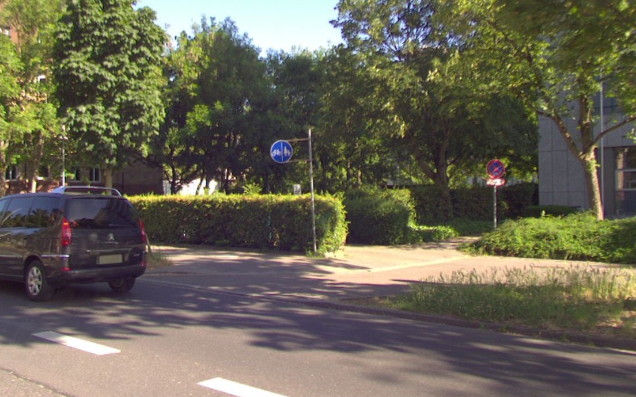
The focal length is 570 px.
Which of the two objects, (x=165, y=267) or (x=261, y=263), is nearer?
(x=165, y=267)

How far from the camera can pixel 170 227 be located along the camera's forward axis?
911 centimetres

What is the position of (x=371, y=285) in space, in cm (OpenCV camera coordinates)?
(100, 163, 1130)

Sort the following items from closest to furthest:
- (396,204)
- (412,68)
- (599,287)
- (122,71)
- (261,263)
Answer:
1. (599,287)
2. (122,71)
3. (261,263)
4. (396,204)
5. (412,68)

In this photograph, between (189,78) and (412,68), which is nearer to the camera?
(412,68)

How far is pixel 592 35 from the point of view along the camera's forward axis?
7878 millimetres

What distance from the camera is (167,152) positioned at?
4016 cm

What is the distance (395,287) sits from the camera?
11.0 meters

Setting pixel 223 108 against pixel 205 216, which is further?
pixel 223 108

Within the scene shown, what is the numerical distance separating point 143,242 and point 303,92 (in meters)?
41.3

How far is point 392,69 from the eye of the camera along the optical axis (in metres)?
25.3

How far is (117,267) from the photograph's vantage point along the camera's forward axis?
8.13m

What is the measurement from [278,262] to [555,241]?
8.51m

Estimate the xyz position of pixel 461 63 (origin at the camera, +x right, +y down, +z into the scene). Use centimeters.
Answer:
(595, -555, 2494)

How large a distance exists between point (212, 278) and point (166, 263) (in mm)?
3599

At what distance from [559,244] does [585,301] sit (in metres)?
9.96

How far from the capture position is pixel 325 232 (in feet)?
50.5

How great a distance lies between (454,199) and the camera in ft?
95.0

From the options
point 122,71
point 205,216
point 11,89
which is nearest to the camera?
point 122,71

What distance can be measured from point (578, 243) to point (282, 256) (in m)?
8.63

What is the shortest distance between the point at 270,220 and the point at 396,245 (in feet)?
19.3

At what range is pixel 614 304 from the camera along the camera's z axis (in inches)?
321

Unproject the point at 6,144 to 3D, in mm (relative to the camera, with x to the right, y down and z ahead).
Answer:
(-18704, -3162, 32629)
